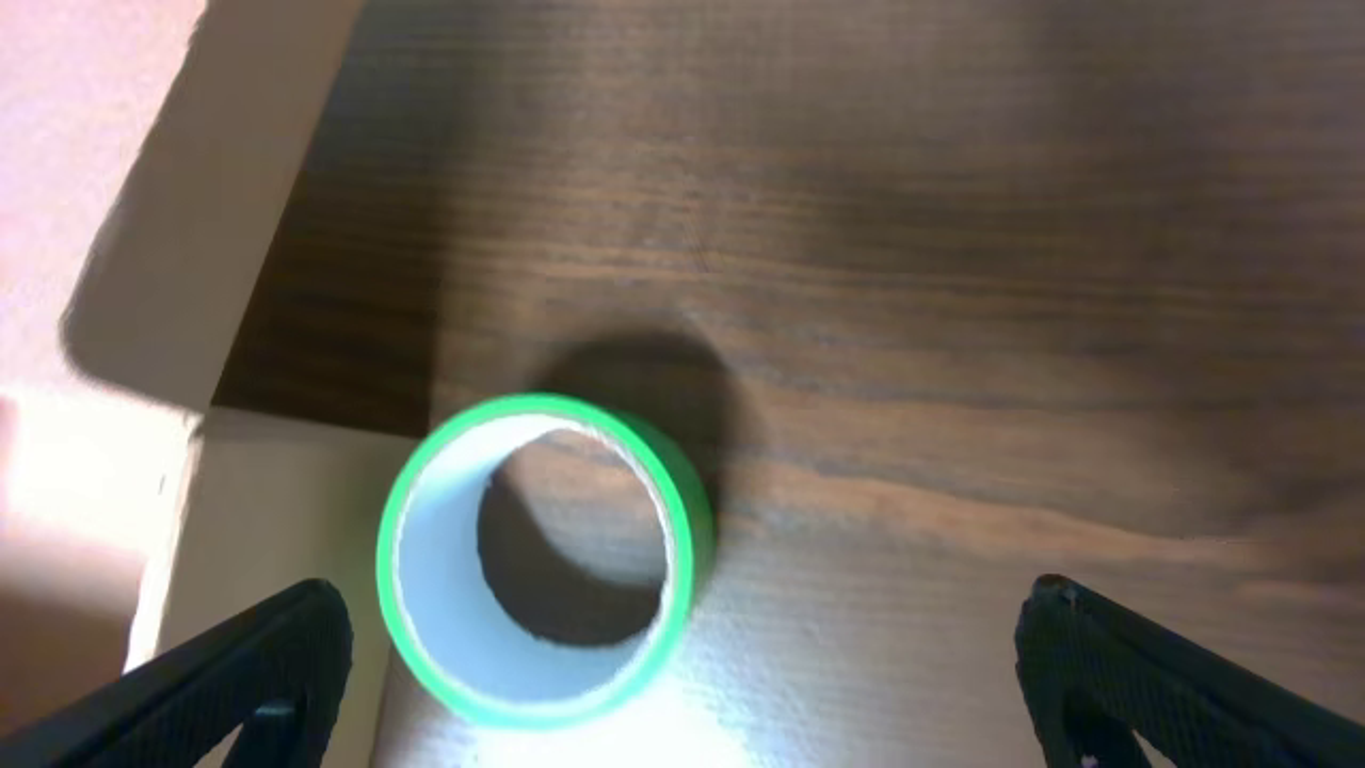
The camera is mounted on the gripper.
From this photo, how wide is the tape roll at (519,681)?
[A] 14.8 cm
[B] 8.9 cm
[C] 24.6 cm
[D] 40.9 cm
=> B
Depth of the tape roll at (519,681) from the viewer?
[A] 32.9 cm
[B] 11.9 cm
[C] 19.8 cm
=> C
